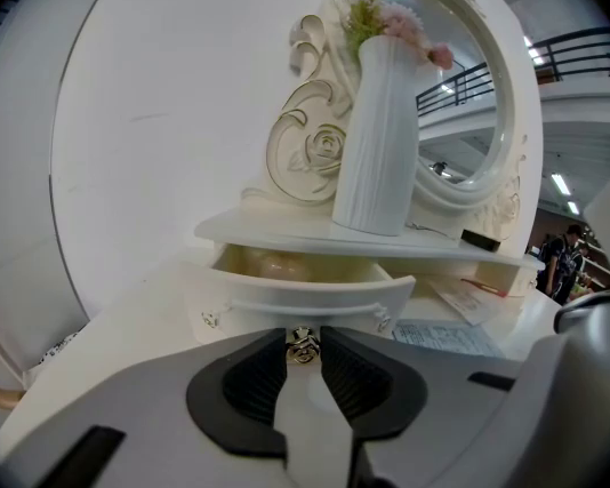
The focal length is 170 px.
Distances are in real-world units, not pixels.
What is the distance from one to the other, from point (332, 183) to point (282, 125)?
0.357 ft

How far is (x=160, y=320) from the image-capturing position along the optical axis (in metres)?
0.129

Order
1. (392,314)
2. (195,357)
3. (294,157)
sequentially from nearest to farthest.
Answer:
(195,357) → (392,314) → (294,157)

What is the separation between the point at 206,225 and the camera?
138mm

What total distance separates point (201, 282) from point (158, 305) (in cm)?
11.1

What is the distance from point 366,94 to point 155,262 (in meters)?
0.407

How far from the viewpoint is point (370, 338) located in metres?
0.079

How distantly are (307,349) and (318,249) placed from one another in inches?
2.87

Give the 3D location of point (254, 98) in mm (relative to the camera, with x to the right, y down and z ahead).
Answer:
(-70, -203, 195)

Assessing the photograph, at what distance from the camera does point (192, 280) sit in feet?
0.331

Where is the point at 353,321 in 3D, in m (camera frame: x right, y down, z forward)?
(0.033, 0.053, 0.108)

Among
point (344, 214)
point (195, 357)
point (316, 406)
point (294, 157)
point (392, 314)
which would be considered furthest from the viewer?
point (294, 157)

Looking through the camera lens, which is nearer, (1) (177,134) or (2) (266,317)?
(2) (266,317)

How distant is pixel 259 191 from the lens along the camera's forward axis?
236 mm

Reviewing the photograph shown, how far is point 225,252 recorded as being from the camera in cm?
13.5

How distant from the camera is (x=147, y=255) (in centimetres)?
25.4

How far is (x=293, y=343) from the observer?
105 millimetres

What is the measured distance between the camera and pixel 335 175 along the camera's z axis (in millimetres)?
235

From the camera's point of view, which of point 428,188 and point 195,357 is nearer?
point 195,357

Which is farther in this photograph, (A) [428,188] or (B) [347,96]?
(A) [428,188]

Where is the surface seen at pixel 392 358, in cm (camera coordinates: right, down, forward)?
(3.7, 4.8, 5.9)

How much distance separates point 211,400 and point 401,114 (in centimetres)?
24.7

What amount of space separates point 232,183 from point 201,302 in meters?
0.185
